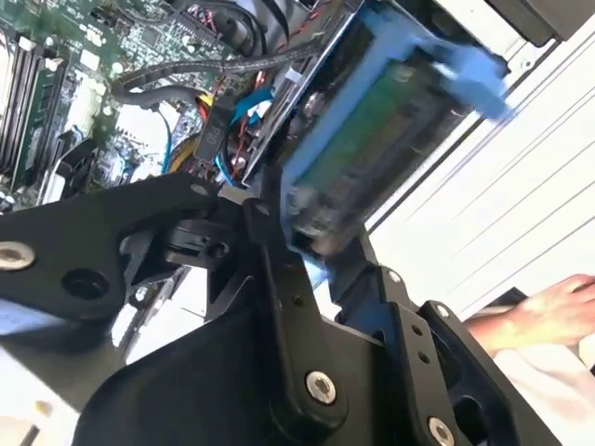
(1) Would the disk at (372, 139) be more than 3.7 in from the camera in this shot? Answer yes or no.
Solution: Yes
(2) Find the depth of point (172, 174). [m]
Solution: 0.108 m or so.
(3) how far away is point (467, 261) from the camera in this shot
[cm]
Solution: It's roughly 42.0 cm from the lens.
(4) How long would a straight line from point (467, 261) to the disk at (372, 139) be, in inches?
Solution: Roughly 13.0 in.
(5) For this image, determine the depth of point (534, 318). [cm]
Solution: Looks like 59.4 cm.
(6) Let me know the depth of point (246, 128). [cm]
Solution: I'd estimate 28.0 cm.
